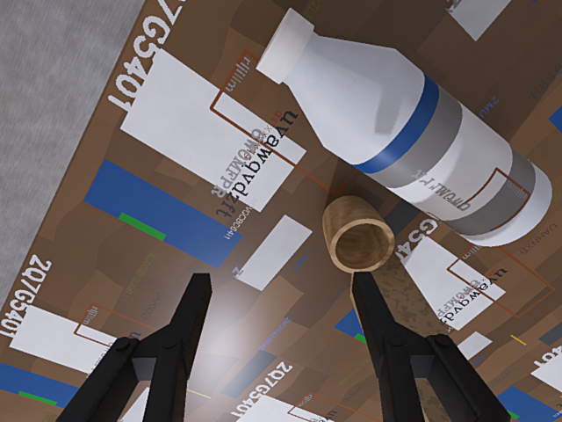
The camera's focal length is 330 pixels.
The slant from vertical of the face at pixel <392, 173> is 49 deg.
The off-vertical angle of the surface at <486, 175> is 76 deg.
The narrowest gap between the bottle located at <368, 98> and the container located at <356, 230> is 17 mm.
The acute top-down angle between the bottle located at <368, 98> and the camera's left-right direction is 33 deg.
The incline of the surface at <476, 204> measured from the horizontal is 15 deg.
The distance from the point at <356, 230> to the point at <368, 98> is 110 mm.
